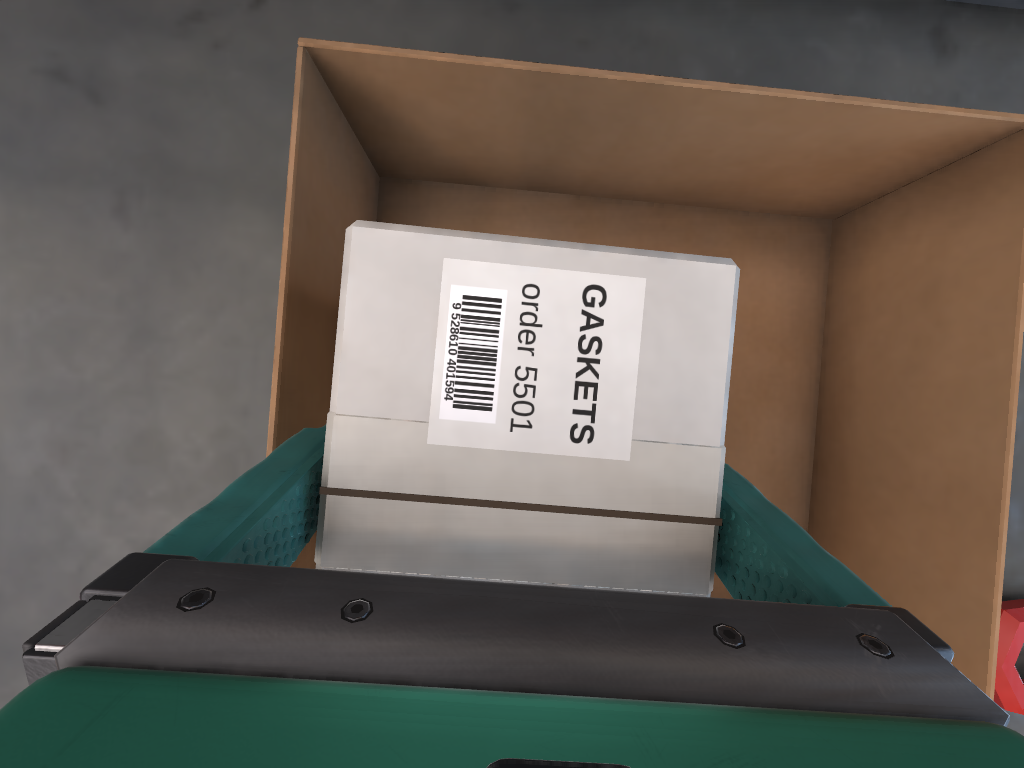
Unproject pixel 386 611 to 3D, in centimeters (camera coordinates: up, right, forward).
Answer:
(-3.5, -1.9, 6.6)

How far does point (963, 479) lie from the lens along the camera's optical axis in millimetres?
227

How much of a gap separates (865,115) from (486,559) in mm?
276

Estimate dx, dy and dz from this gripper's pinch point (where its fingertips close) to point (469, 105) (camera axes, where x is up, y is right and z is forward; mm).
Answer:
(173, -24, 22)

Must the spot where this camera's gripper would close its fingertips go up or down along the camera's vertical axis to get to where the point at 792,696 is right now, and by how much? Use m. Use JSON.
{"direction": "down", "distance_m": 0.020}

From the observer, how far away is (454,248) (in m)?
0.12

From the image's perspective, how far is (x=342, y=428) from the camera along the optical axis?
12.3 centimetres

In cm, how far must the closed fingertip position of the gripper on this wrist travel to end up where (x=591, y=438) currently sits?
8.5

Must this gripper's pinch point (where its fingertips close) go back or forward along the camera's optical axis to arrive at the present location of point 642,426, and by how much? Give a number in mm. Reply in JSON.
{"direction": "back", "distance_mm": 80}

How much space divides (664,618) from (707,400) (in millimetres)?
75

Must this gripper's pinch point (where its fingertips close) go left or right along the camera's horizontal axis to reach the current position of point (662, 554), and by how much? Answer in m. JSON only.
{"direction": "right", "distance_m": 0.044}

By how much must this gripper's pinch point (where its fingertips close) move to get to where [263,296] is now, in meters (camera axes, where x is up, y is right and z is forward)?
(0.089, -0.189, 0.115)

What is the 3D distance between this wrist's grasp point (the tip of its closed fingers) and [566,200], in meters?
0.21

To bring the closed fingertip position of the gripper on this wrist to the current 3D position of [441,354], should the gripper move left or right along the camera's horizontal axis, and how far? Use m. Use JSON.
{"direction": "left", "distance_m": 0.022}

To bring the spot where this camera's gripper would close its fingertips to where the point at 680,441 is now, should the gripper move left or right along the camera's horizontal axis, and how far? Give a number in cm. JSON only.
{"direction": "right", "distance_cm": 4.9}

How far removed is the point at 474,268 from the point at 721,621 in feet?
0.33

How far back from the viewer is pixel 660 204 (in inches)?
12.95

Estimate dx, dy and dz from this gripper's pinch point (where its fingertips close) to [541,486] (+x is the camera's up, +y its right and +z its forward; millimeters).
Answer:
(-7, 8, -82)

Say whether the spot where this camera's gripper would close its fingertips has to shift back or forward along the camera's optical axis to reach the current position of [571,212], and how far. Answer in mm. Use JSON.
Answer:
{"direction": "forward", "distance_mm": 119}

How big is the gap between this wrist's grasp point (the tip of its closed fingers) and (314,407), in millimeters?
115
